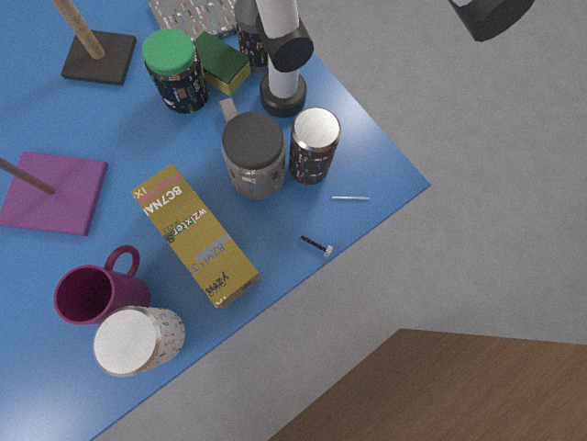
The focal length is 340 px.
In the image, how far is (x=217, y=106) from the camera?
58.0cm

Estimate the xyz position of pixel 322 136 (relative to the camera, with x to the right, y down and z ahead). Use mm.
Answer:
(37, -108, 436)

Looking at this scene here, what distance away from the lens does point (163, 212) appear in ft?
1.492

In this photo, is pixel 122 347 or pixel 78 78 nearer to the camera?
pixel 122 347

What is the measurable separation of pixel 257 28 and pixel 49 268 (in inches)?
17.86

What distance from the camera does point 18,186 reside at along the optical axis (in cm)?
51.0

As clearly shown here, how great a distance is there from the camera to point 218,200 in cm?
53.4

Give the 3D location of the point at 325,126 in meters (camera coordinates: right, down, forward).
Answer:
(0.041, -0.122, 0.440)

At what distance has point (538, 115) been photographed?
1517mm

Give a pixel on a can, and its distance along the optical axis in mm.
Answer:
[313,144], 432 mm

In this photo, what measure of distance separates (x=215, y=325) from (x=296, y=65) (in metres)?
0.384

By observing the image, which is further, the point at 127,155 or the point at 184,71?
the point at 127,155

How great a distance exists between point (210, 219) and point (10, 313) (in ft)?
1.035

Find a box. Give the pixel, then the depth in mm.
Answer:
[196, 236], 448 mm

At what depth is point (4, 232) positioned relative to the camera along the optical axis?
0.505m

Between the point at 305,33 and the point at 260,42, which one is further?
the point at 260,42

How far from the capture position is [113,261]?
40.6cm

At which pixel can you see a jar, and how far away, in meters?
(176, 70), 0.476 meters

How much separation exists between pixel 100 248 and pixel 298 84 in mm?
403

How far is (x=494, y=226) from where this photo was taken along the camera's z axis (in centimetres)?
136.2
